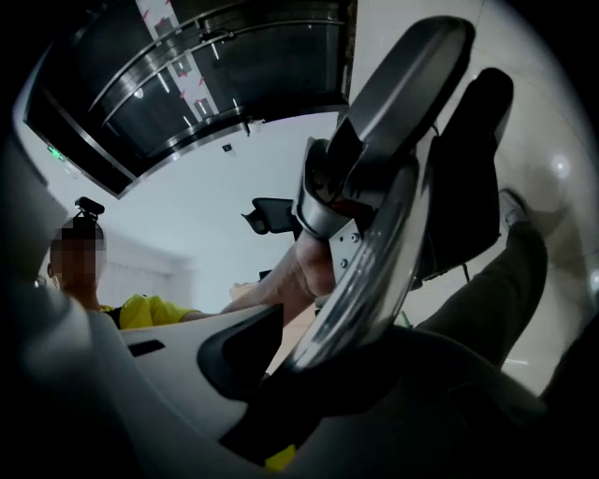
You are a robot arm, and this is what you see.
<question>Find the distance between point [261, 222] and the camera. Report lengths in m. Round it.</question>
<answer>1.19</answer>
